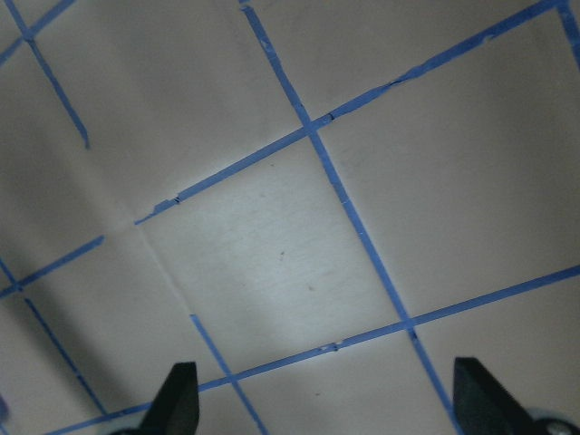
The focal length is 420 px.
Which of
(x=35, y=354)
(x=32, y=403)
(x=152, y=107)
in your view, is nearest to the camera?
(x=152, y=107)

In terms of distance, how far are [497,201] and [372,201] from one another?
0.388ft

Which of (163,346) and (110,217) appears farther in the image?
(163,346)

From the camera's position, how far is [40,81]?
0.48m

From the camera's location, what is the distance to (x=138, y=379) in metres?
0.60

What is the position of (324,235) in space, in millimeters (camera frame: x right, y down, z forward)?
(36, 19, 460)

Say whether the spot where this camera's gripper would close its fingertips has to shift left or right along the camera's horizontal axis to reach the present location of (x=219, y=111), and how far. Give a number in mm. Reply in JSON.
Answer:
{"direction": "left", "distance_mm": 88}

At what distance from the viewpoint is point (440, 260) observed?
0.44m

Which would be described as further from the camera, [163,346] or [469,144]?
[163,346]

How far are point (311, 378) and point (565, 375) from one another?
0.919ft

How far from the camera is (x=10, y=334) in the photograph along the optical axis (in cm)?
63.6

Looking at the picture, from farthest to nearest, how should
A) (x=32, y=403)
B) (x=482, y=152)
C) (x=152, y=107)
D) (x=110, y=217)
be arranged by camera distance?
(x=32, y=403) → (x=110, y=217) → (x=152, y=107) → (x=482, y=152)

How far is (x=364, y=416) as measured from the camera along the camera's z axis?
0.52 metres

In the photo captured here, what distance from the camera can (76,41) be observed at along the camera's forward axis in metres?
0.46

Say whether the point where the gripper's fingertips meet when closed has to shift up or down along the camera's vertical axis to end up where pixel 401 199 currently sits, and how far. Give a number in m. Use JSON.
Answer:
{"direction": "up", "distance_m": 0.076}

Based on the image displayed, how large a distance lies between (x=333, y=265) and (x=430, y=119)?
184 millimetres

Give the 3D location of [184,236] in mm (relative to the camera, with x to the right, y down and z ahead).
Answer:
(-128, 22, 504)

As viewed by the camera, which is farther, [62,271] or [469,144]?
[62,271]

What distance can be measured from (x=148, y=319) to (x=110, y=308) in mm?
57

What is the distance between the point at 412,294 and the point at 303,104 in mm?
232

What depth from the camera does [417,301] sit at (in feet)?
1.50

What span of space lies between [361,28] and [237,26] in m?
0.12

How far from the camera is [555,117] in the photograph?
371 mm

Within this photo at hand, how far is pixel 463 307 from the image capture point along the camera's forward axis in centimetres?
44.7

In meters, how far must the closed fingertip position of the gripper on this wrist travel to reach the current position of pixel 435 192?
0.30

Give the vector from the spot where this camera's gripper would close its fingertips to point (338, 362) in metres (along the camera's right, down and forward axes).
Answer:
(0.044, 0.117, 0.347)

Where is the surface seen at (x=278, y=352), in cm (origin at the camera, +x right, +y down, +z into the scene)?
(-1.6, 16.7, 52.4)
